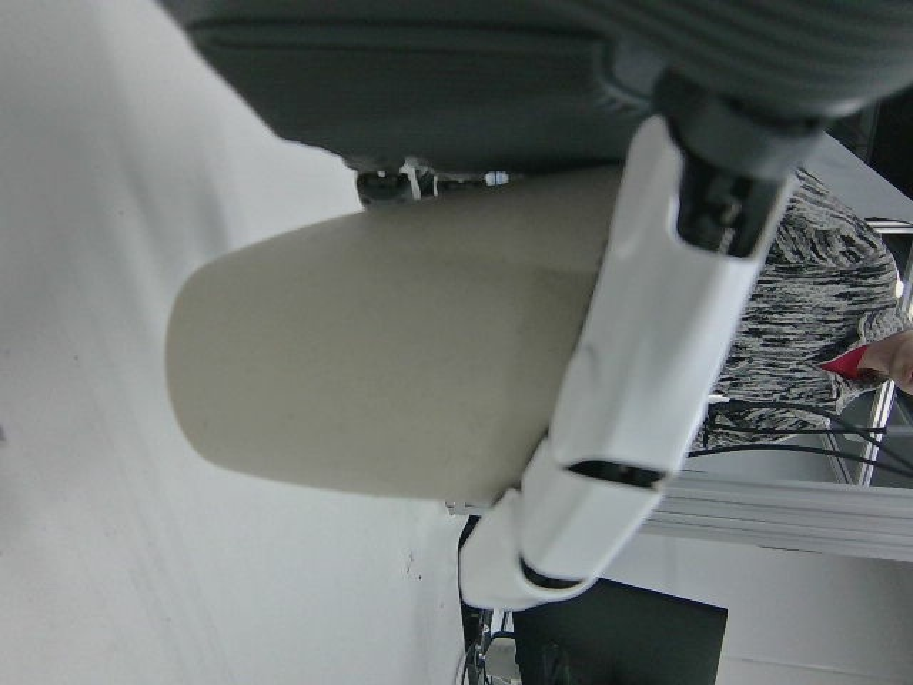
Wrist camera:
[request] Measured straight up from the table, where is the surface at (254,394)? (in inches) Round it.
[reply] about 5 inches
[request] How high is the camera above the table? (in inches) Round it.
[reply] about 8 inches
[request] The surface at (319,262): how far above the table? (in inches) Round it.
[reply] about 5 inches
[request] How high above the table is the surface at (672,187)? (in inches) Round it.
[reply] about 8 inches
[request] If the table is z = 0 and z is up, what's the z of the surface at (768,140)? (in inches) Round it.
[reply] about 8 inches
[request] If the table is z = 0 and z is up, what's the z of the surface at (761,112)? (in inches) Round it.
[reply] about 8 inches
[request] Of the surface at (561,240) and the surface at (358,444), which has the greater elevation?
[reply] the surface at (561,240)
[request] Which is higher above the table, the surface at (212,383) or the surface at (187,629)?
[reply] the surface at (212,383)
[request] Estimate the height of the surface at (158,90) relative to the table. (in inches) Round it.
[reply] about 0 inches
